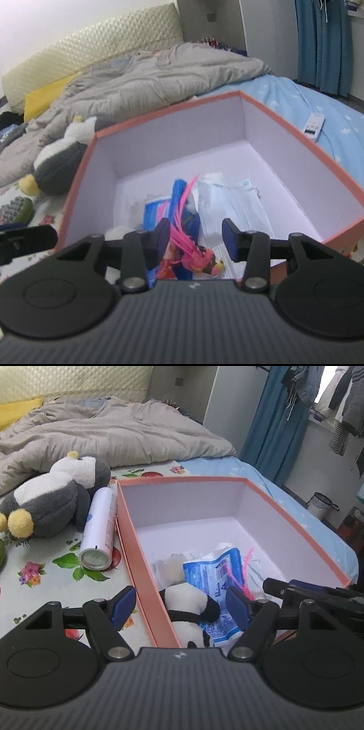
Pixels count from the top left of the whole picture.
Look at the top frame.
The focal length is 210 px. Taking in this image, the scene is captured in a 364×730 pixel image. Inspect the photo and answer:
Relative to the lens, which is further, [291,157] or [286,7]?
[286,7]

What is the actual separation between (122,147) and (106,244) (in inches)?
13.61

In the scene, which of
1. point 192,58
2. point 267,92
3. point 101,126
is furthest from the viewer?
point 192,58

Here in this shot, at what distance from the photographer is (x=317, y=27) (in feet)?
4.187

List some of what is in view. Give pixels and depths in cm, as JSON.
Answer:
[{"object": "cream quilted headboard", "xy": [86, 53], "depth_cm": 144.8}]

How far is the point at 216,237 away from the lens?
0.770 ft

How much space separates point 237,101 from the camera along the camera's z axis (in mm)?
381

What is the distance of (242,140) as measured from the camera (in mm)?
437

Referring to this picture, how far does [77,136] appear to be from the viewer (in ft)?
1.539

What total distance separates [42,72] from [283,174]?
204.8cm

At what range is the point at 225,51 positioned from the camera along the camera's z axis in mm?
936

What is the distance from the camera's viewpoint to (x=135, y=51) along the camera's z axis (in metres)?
1.578

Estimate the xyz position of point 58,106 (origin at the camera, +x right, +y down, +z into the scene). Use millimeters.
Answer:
(-570, -335, 782)

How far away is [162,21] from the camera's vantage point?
148.5 cm

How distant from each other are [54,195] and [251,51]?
1.885 m

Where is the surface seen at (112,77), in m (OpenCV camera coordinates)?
(-0.362, -0.530, 0.924)

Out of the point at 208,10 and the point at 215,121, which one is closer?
the point at 215,121

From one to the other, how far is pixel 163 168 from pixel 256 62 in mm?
730
